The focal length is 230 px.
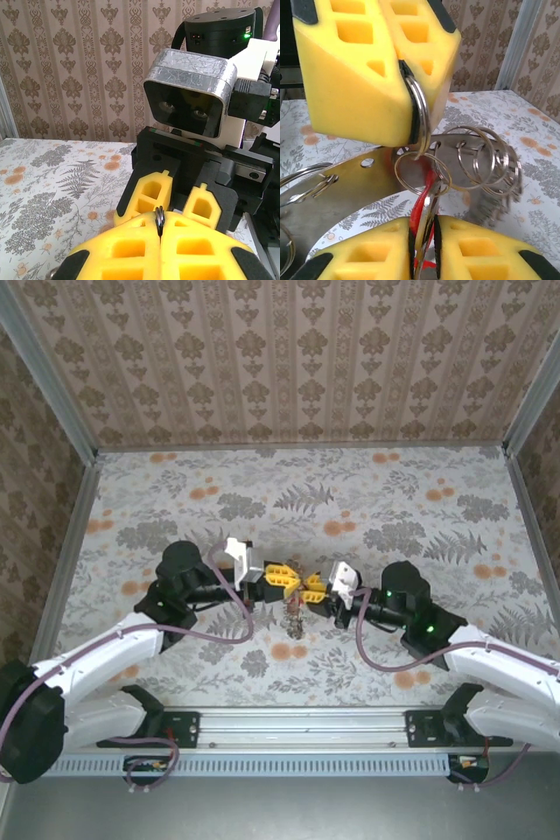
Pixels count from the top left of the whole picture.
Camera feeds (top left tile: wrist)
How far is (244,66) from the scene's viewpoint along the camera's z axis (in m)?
0.106

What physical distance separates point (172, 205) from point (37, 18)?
68.7cm

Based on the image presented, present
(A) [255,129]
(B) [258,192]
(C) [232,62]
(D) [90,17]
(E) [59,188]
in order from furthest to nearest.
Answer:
(A) [255,129] → (D) [90,17] → (E) [59,188] → (B) [258,192] → (C) [232,62]

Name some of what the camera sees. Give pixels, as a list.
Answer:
- keyring [158, 218]

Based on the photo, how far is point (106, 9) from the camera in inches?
24.00

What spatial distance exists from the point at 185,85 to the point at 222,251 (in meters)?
0.068

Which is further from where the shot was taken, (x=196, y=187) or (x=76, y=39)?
(x=76, y=39)

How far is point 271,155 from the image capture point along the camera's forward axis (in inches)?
14.46

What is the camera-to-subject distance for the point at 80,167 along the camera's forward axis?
60.6 cm

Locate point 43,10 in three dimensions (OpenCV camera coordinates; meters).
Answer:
(-0.264, -0.357, 0.638)

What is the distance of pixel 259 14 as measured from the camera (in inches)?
7.05

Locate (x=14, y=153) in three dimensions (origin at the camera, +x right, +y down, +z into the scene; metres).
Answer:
(-0.368, 0.040, 0.689)

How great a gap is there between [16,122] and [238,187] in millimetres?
844

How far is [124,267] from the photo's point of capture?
0.058m

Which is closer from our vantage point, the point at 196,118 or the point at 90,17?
the point at 196,118

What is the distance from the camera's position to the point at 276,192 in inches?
15.53

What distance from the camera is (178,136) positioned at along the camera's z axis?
0.162 m

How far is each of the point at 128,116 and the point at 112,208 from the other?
0.351m
